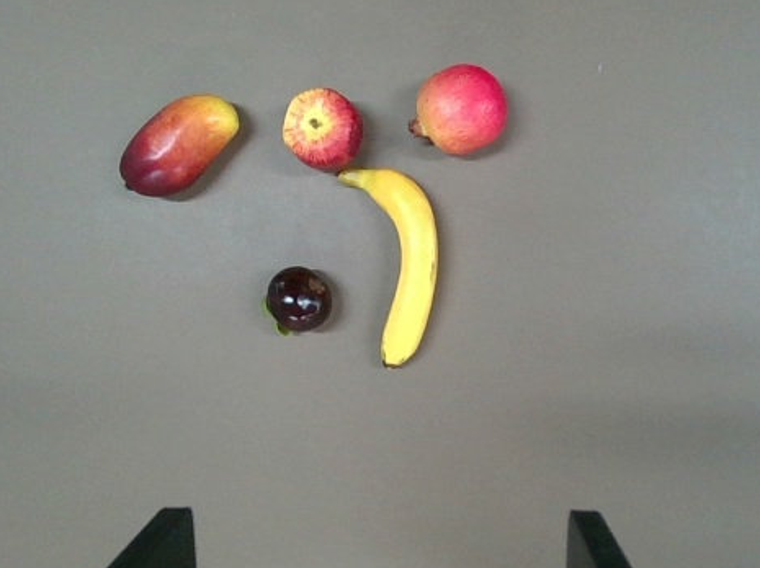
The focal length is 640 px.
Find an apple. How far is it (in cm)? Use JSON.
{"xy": [322, 133], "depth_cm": 54.3}
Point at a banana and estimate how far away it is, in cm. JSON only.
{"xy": [394, 191], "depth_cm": 57.3}
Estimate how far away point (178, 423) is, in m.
0.639
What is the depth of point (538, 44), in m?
0.587
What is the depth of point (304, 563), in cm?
63.9
